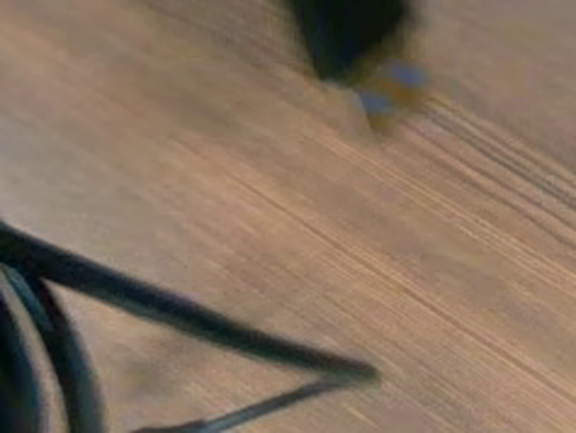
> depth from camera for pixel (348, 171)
about 430 mm
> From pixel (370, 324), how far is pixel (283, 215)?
about 75 mm
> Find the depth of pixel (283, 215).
about 424 mm
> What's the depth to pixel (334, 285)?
about 407 mm
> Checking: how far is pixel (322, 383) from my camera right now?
about 390 mm
